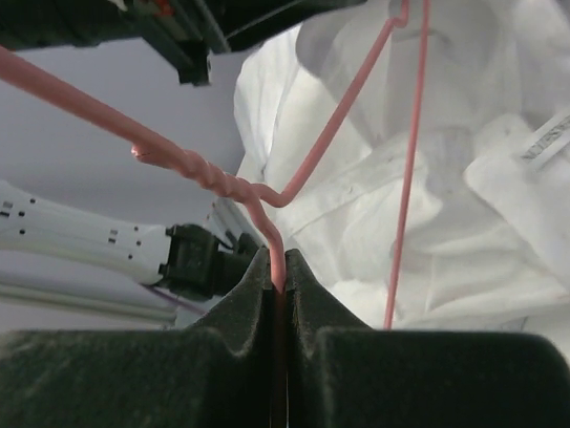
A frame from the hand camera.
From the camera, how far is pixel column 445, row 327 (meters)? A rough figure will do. 0.27
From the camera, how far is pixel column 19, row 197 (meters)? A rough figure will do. 0.41
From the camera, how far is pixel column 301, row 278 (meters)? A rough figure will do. 0.11
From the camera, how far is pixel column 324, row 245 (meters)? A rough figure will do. 0.39
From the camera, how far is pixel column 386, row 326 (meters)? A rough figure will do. 0.30
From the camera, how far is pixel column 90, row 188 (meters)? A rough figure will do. 0.74
